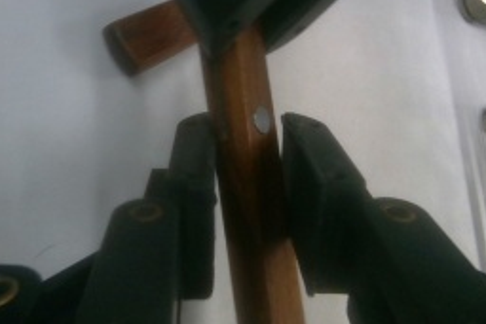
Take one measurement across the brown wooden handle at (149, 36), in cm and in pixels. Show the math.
Real span ≈ 1.6 cm
Endpoints: (138, 14), (161, 61)
Apparent span = √((161 - 138)² + (61 - 14)²) = 52 px
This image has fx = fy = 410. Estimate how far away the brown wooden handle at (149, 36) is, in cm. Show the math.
Depth = focal length · real span / apparent span = 410 · 1.6 / 52 = 12.6 cm
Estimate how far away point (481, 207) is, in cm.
20.2
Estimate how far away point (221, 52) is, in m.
0.076
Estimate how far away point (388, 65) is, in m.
0.189
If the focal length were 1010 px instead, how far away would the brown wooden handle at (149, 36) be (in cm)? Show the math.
Depth = focal length · real span / apparent span = 1010 · 1.6 / 52 = 31.1 cm
